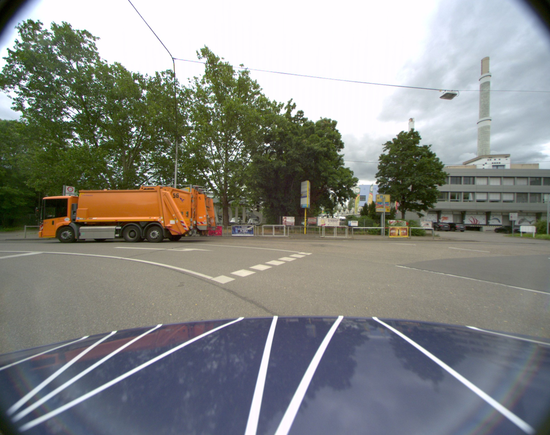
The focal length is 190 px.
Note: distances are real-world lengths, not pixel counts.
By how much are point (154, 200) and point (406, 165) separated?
26.3 m

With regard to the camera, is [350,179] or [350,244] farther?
[350,179]

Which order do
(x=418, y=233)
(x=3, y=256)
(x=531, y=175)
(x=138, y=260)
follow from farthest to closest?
(x=531, y=175), (x=418, y=233), (x=3, y=256), (x=138, y=260)

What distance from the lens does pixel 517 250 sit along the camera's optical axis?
37.6 feet

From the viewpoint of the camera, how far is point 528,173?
38.1 metres

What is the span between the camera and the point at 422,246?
40.4 feet

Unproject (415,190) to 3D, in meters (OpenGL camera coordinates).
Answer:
(15.42, 3.26, -21.42)

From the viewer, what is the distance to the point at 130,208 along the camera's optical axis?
11373mm

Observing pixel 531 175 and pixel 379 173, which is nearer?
pixel 379 173

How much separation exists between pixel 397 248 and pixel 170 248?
12388 millimetres

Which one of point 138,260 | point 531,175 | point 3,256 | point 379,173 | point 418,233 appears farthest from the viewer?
point 531,175

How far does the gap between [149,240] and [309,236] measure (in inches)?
491

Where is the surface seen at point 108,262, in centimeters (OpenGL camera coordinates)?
(-591, -151, -682)

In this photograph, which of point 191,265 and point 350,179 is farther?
point 350,179

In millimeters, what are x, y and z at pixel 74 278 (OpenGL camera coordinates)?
(-5321, -1558, -5102)

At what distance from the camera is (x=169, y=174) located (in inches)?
936

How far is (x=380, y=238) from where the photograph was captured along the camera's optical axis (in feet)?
56.4

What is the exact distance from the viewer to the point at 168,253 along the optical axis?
8.38 meters

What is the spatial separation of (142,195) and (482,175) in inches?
2230

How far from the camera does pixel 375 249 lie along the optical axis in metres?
10.3

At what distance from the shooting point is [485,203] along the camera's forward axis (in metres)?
38.5

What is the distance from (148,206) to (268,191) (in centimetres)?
1232

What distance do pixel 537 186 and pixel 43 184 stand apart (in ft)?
243
